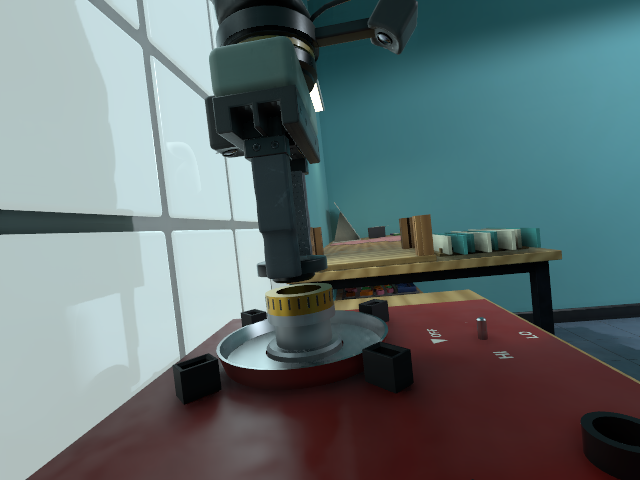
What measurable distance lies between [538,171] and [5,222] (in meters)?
2.870

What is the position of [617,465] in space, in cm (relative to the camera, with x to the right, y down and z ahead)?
(9.1, 6.9, 9.8)

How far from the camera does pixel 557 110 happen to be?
7.685 ft

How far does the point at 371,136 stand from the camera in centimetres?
248.3

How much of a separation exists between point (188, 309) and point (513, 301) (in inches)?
103.82

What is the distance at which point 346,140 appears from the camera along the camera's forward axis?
8.212ft

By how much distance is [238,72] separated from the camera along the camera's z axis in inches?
6.75

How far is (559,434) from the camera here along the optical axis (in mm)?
120

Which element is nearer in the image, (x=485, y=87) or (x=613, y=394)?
(x=613, y=394)

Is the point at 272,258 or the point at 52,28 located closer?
the point at 272,258

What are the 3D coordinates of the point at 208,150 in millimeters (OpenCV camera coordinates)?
(-167, -134, 482)

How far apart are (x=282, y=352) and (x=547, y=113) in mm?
2901

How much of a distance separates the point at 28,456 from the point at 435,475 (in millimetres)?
230

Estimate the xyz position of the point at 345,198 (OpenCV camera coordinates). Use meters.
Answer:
(0.200, -0.326, 2.522)

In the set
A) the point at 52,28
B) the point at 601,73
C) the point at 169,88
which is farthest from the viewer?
the point at 601,73

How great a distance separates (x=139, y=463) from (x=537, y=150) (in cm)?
289.3

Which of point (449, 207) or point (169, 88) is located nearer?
point (169, 88)

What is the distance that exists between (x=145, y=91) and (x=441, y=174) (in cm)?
240.0

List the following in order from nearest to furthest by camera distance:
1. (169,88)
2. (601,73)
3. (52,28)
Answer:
1. (52,28)
2. (169,88)
3. (601,73)

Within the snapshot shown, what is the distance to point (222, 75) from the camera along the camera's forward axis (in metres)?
0.172

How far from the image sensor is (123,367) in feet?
0.884

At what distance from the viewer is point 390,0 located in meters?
0.197

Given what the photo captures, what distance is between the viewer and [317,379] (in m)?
0.175
